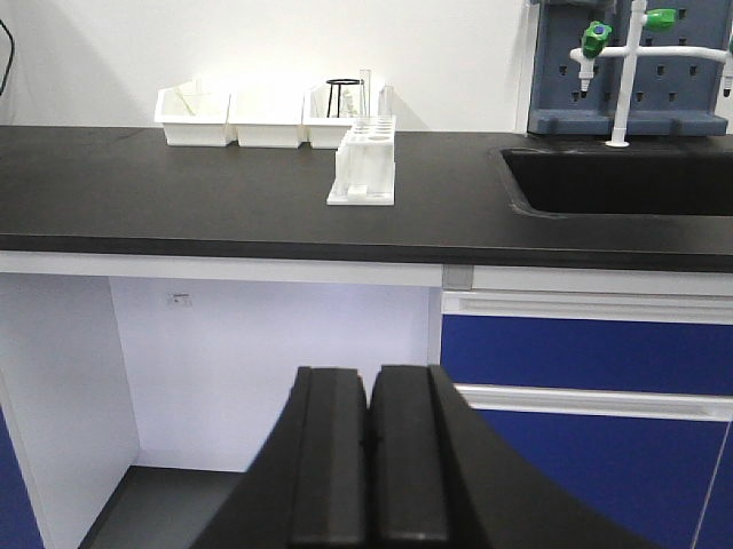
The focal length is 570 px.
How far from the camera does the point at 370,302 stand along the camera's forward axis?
1114mm

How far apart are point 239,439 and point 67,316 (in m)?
0.470

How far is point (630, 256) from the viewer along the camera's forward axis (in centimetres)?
67.1

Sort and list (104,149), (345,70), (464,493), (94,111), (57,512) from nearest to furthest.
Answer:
(464,493) → (57,512) → (104,149) → (345,70) → (94,111)

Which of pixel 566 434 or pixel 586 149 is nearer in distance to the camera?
pixel 566 434

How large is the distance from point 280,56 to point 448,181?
621 millimetres

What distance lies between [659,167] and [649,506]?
64.5 centimetres

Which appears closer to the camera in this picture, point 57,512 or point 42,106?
point 57,512

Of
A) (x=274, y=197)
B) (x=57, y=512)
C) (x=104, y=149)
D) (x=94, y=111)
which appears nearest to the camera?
(x=274, y=197)

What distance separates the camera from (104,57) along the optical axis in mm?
1384

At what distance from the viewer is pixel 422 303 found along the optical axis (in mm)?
1109

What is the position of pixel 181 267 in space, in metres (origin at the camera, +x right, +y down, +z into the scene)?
(-0.238, 0.014, 0.735)

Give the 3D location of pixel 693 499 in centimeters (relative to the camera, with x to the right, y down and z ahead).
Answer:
(46.4, 34.6, 81.3)

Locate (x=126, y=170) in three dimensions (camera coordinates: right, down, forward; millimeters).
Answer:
(-434, -155, 1035)

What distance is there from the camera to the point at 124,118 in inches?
56.58

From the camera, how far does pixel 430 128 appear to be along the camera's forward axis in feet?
4.494

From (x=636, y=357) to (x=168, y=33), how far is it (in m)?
1.207

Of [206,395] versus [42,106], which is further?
[42,106]

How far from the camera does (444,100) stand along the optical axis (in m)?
1.343

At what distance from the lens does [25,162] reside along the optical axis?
1108 mm

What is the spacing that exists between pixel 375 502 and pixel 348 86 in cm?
120.9

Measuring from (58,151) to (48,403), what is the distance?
1.707 ft

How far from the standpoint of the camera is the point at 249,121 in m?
1.179
